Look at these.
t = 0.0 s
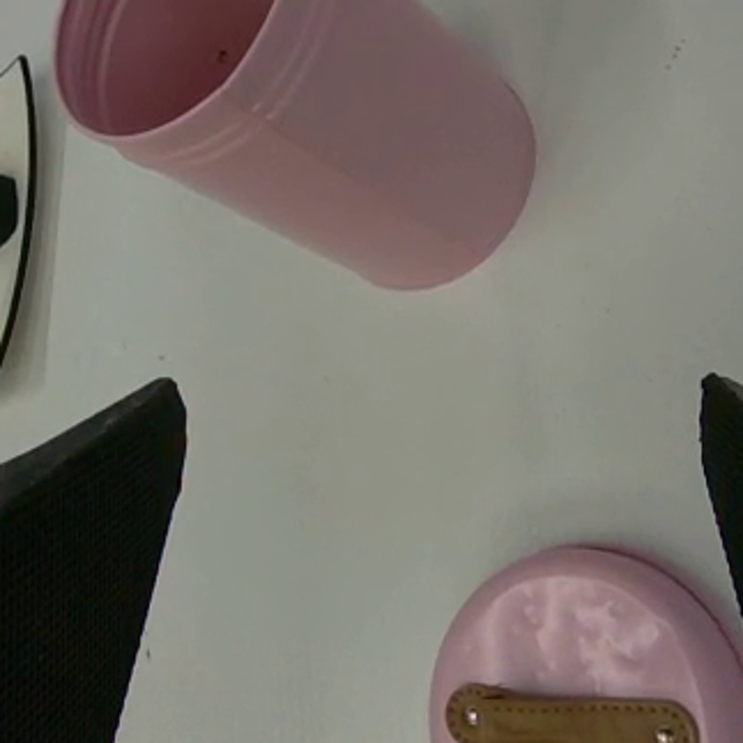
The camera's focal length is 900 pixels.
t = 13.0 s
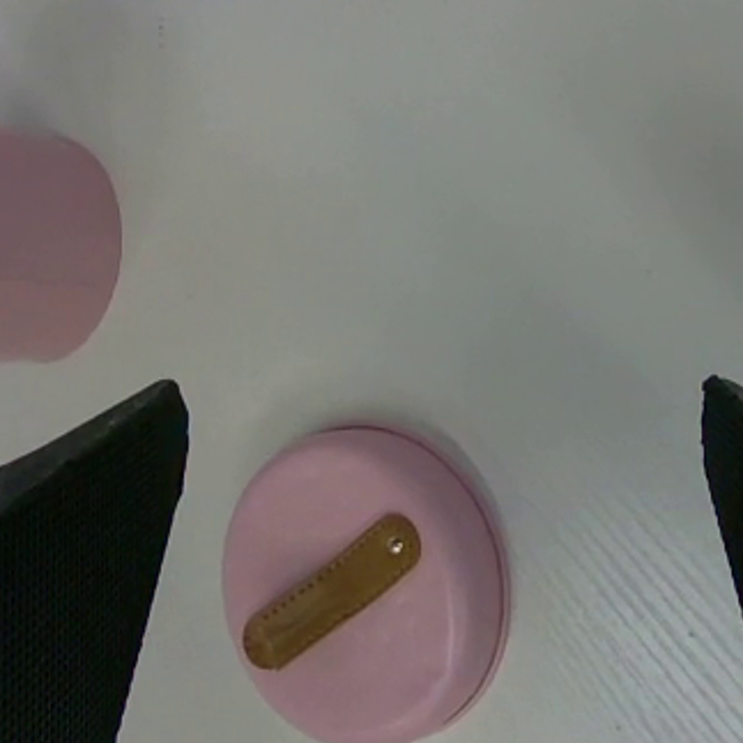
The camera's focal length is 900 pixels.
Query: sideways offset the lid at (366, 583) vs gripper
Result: 2.4 centimetres left
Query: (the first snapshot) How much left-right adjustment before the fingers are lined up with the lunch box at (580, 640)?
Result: 4.3 centimetres right
